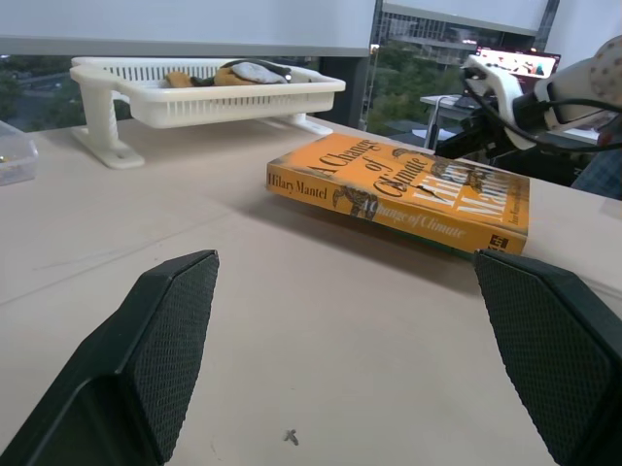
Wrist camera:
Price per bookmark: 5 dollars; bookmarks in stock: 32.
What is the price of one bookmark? One bookmark costs 5 dollars.
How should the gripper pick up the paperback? Grip it firmly across its spine and pages.
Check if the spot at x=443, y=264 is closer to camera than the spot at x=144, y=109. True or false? true
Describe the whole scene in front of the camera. A pale tabletop stretches out between two dark gripper fingers, with an orange paperback near the far side and a white plastic basket on legs behind it. Another robot arm reaches in from the right. Large windows in the background look out on trees and a building.
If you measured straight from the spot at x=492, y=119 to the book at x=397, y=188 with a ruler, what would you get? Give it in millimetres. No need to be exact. 151 millimeters
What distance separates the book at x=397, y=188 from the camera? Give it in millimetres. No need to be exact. 361 millimeters
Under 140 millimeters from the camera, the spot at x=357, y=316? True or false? false
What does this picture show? A robot gripper's view of a table with an orange book, a white basket and another robot arm.
